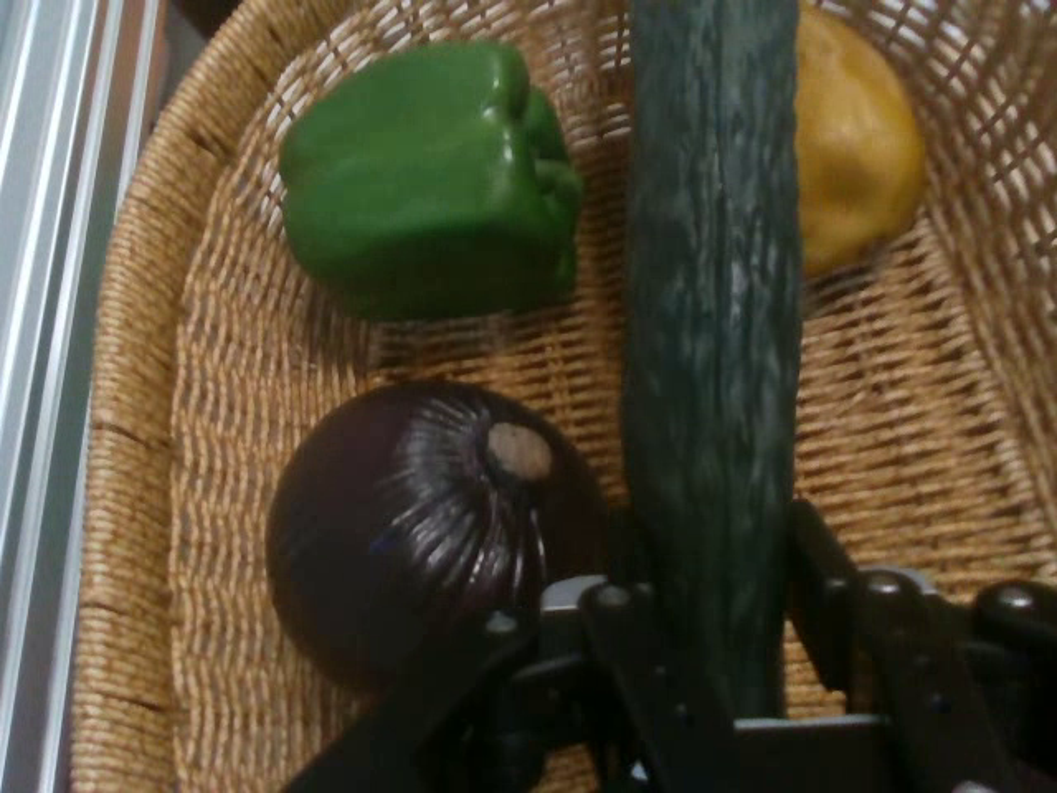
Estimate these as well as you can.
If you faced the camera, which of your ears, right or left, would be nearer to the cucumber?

left

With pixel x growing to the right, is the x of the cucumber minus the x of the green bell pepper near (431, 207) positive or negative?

positive

